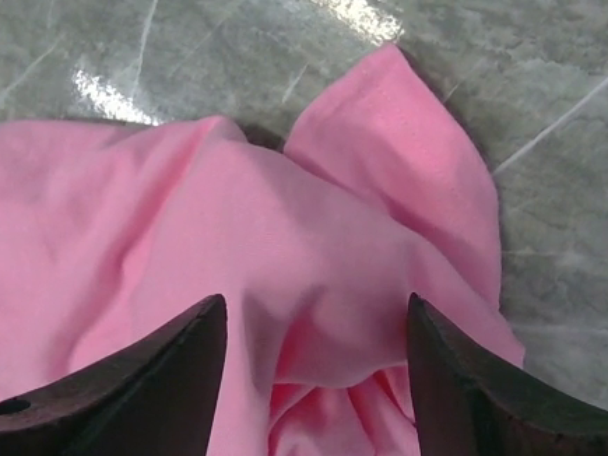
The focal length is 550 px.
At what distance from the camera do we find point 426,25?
19.0 cm

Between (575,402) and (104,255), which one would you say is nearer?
(575,402)

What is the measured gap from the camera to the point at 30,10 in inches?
9.36

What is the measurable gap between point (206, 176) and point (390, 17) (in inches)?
3.39

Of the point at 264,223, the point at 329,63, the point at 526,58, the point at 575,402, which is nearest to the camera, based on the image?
the point at 575,402

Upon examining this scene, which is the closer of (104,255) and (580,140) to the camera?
(580,140)

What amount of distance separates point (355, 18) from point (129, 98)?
100 mm

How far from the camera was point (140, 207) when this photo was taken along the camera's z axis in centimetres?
20.6

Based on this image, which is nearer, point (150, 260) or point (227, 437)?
point (227, 437)

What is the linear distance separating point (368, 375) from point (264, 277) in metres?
0.040

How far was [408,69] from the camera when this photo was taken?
18.1 centimetres

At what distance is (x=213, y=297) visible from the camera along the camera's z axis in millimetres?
143

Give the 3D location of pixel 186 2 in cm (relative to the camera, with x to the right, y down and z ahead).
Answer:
(-4.5, -8.7, 21.5)

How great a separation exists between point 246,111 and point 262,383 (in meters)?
0.110

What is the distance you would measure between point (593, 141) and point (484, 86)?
0.136ft

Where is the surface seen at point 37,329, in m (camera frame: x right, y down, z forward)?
(-0.105, 0.040, 0.220)

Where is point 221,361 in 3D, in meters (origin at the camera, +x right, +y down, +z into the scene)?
(-0.021, 0.034, 0.141)

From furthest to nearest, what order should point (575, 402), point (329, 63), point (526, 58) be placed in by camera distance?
point (329, 63) → point (526, 58) → point (575, 402)

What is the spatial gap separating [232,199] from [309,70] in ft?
0.223

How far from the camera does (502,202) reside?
19.5 cm

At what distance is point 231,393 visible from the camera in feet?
0.533

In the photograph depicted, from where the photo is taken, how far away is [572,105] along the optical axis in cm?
18.1

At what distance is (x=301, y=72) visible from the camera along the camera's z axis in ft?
0.680
